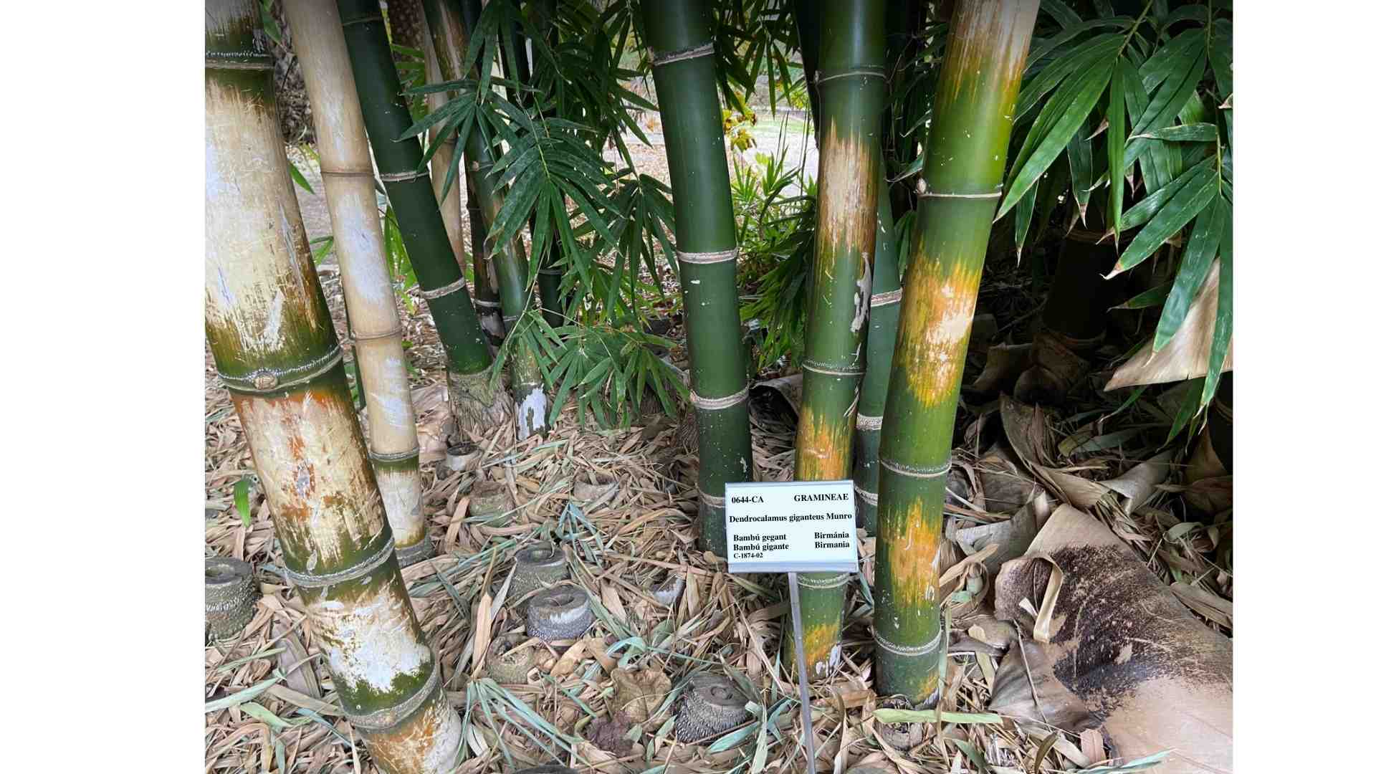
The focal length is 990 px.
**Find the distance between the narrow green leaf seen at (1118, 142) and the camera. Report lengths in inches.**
46.9 in.

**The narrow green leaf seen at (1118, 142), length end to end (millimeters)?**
217 mm.

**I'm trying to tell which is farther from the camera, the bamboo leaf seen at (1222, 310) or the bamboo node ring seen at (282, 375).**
The bamboo leaf.

